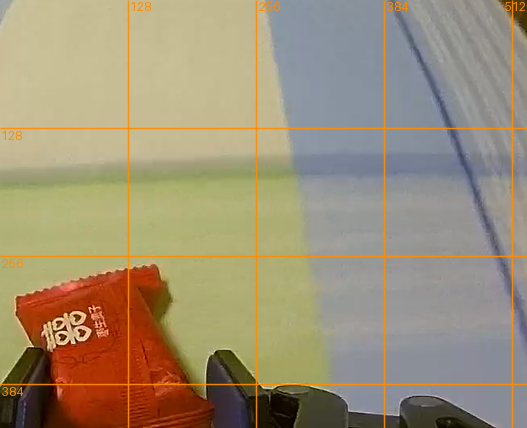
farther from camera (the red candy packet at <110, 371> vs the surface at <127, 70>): the surface at <127, 70>
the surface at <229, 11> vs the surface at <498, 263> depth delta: 9 centimetres
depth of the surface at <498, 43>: 31 centimetres
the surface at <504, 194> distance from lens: 24 centimetres
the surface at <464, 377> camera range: 18 centimetres
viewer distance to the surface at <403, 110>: 26 centimetres
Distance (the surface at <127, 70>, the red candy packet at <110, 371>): 17 centimetres
